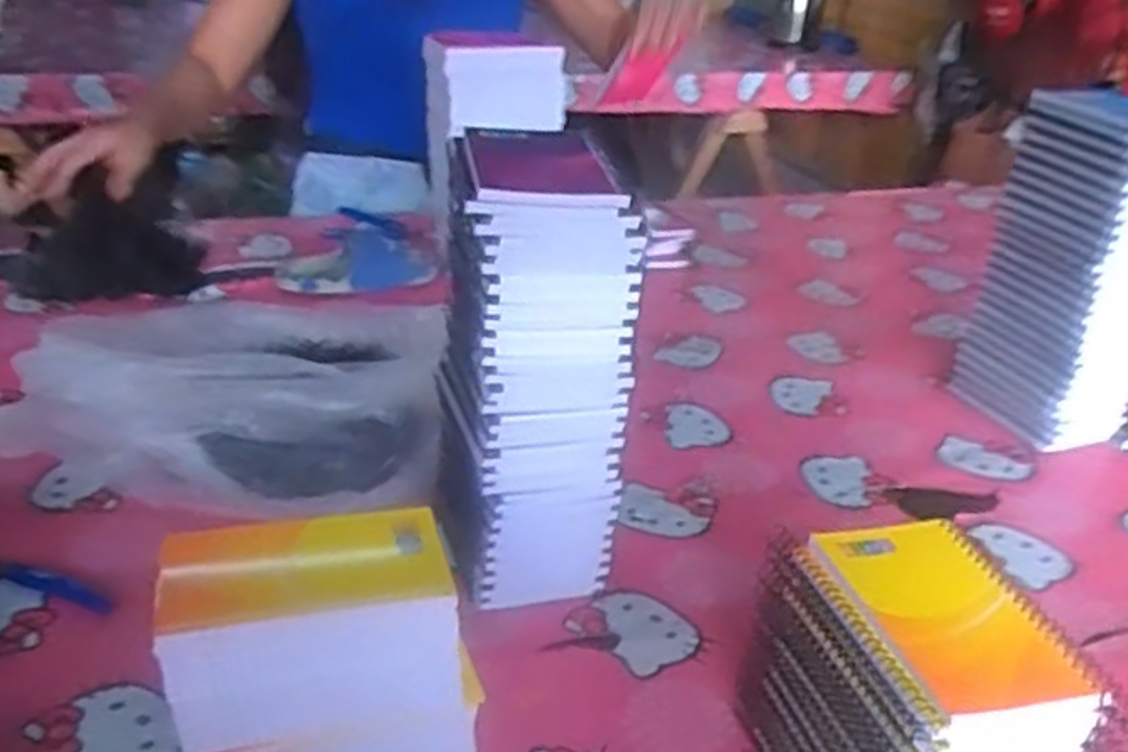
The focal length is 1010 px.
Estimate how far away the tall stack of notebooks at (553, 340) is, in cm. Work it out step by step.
Edges: (553, 133), (521, 605)
Actual span ≈ 30.5 cm
Apparent span = √((553 − 521)² + (605 − 133)²) = 473 px
Depth = focal length × actual span / apparent span = 1010 × 30.5 / 473 = 65.1 cm
